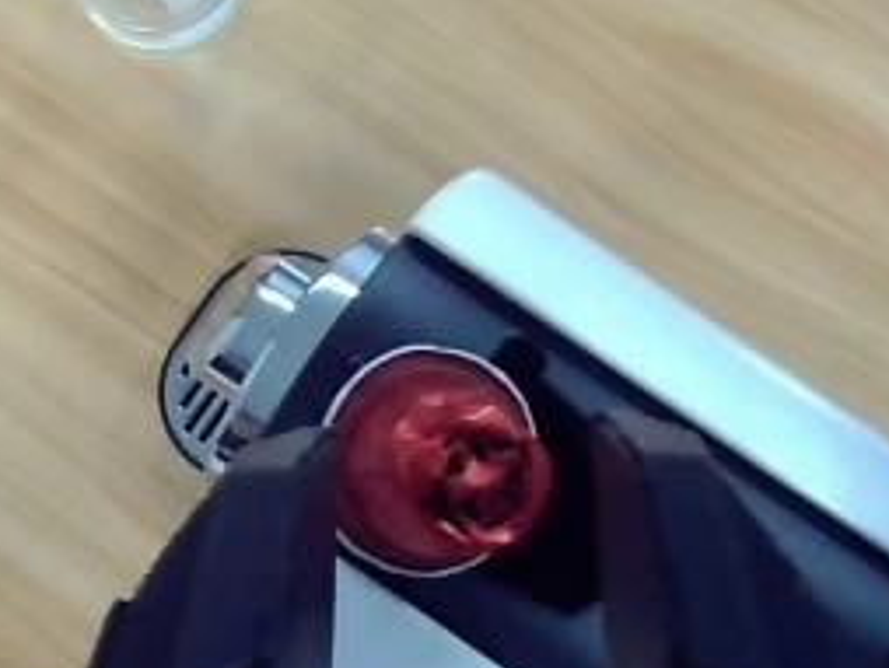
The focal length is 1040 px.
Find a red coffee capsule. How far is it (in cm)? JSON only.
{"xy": [446, 466], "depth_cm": 13.6}
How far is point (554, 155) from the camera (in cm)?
38.6
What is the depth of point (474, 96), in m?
0.385
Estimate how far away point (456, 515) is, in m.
0.137
